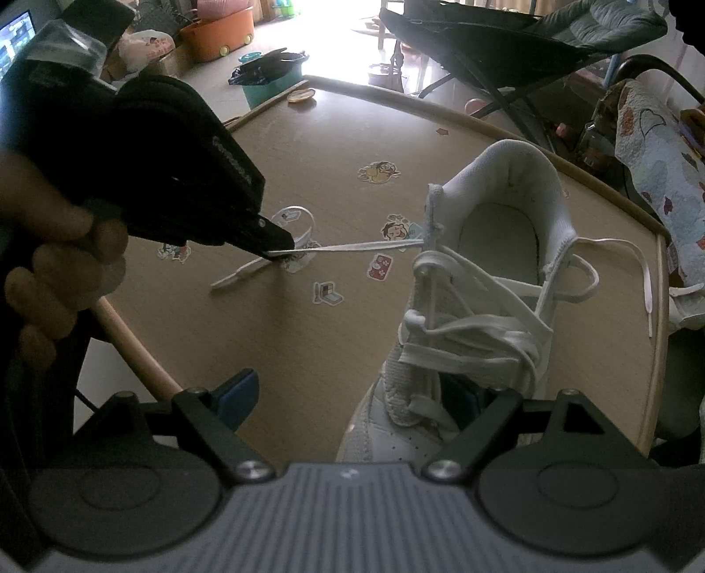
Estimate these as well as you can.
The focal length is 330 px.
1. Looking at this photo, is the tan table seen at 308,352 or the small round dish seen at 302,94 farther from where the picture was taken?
The small round dish
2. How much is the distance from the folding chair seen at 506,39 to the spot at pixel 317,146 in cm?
66.9cm
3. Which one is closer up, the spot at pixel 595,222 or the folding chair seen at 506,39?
The spot at pixel 595,222
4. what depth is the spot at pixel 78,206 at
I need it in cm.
9.4cm
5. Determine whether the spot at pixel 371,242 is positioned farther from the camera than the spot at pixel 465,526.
Yes
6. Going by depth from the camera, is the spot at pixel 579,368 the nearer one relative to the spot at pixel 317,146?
Yes
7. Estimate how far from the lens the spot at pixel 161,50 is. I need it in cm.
130.5cm
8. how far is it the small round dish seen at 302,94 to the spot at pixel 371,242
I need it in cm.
25.0cm
